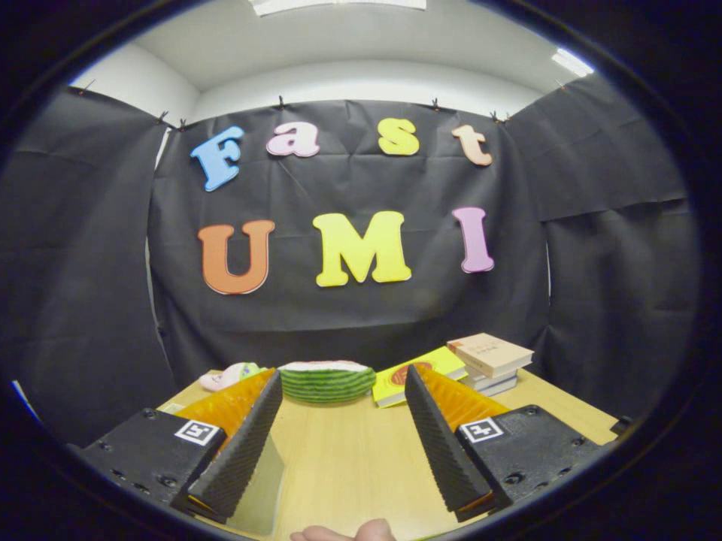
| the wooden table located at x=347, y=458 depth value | 34 cm. |
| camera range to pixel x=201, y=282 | 81 cm. |
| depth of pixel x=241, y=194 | 84 cm. |
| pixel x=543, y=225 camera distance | 96 cm. |
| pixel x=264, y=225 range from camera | 84 cm. |
